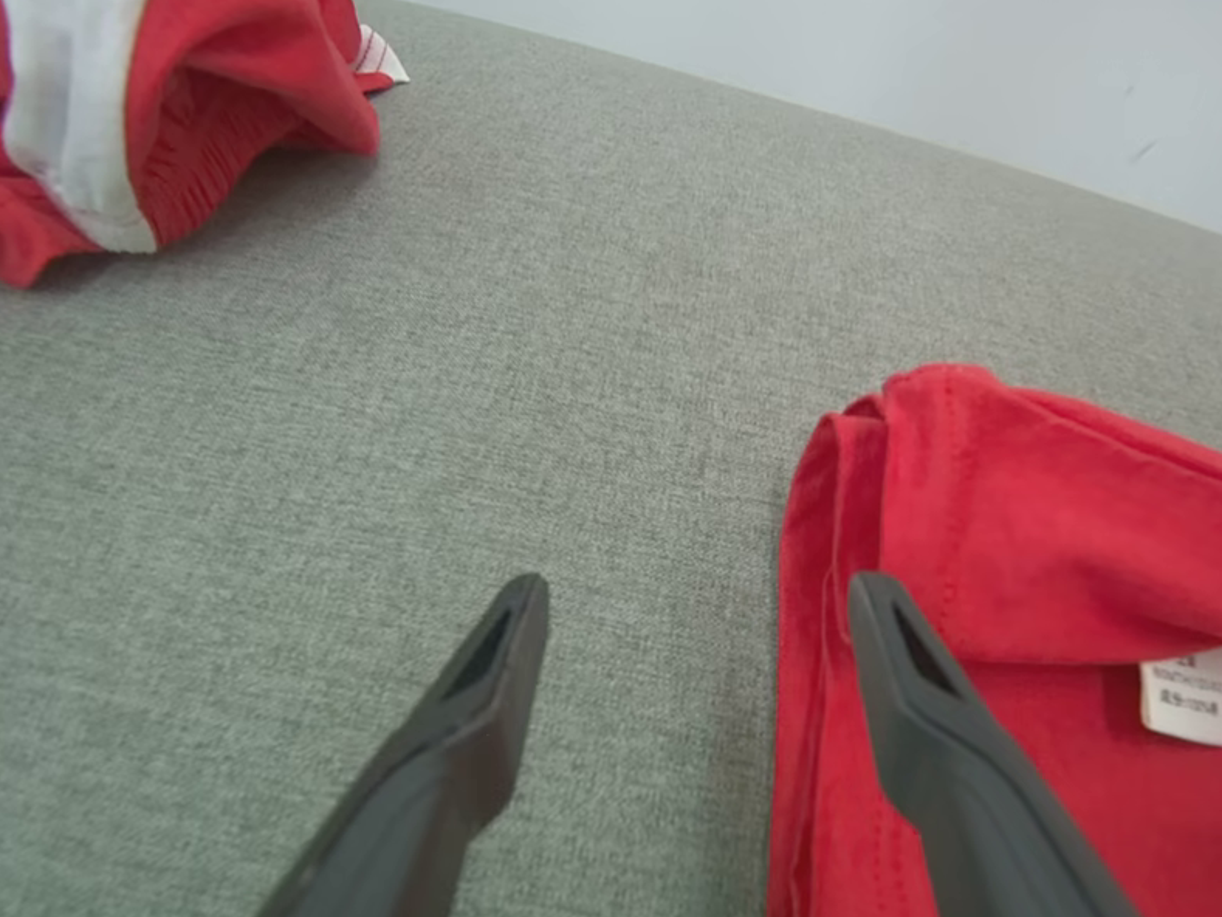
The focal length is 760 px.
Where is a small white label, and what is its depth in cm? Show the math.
Position in the image: (1185, 696)
Edges: (1184, 739), (1185, 656)
Size in the image = √((1185 − 1184)² + (739 − 656)²) = 83 px
Physical size ≈ 1.5 cm
Depth = focal length × physical size / size in the image = 760 × 1.5 / 83 = 13.7 cm
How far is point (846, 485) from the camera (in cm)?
13.1
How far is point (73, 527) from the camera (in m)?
0.131
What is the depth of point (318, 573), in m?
0.136
